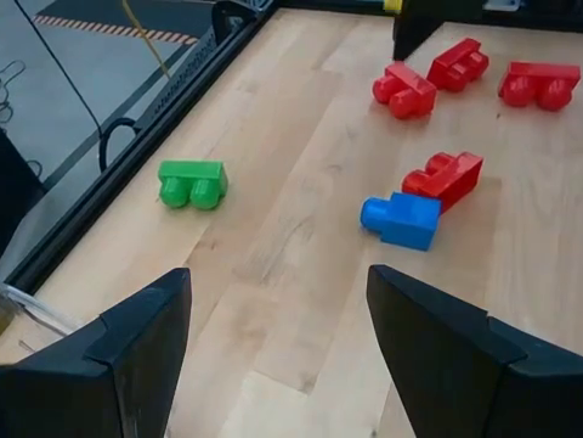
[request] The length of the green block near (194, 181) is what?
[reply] Best guess, 2.5 inches.
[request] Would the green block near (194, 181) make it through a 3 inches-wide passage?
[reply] yes
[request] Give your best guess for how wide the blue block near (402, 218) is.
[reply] Around 2.3 inches across.
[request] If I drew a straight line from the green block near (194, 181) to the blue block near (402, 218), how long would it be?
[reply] The distance is about 7.5 inches.
